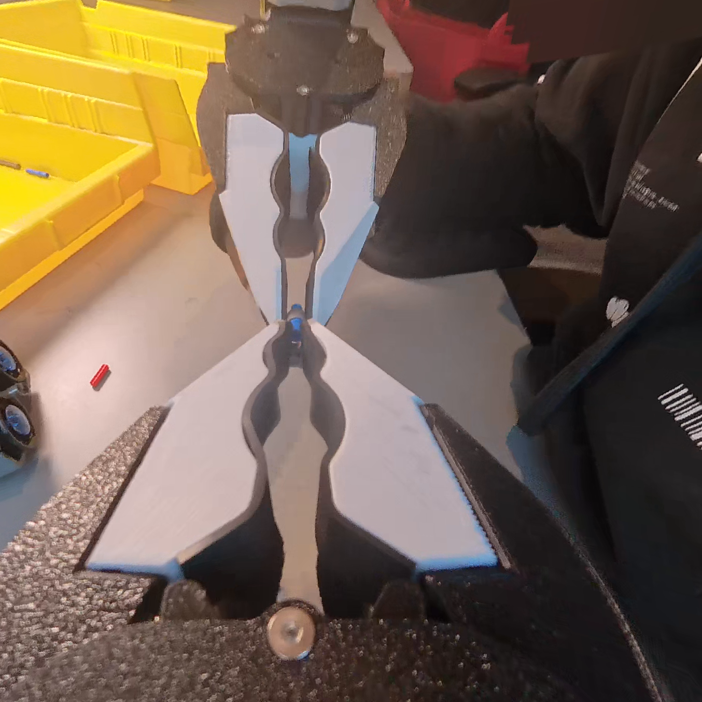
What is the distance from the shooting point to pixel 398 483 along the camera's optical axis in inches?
3.07

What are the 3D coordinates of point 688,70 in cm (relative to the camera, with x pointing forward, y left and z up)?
(26.4, -18.2, 15.4)

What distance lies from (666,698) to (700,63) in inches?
11.65

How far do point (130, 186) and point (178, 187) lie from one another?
0.075m

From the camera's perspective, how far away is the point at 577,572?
6.6 centimetres

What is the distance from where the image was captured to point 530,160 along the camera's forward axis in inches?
13.66

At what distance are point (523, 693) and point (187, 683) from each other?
3.8 cm

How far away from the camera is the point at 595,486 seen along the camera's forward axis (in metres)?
0.222

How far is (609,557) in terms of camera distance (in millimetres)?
208

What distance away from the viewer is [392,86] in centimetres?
20.0

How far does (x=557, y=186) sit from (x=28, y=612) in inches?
15.64

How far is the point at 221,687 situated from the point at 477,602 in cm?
3.6

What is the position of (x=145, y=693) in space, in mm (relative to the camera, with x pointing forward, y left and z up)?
(43, 23, -38)

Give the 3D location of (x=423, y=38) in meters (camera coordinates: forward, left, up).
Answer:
(0.917, -0.135, 0.643)

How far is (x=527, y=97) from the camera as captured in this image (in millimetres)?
353

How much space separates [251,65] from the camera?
0.187 m

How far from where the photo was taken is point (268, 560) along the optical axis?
0.182 m
